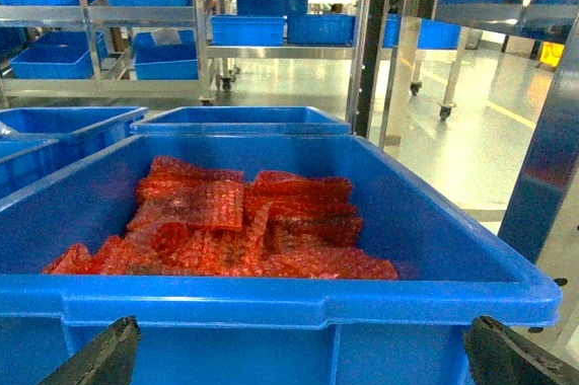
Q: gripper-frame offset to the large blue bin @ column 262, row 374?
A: 1.0 cm left, 10.0 cm down, 7.2 cm forward
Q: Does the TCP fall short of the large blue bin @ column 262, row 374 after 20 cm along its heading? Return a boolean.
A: false
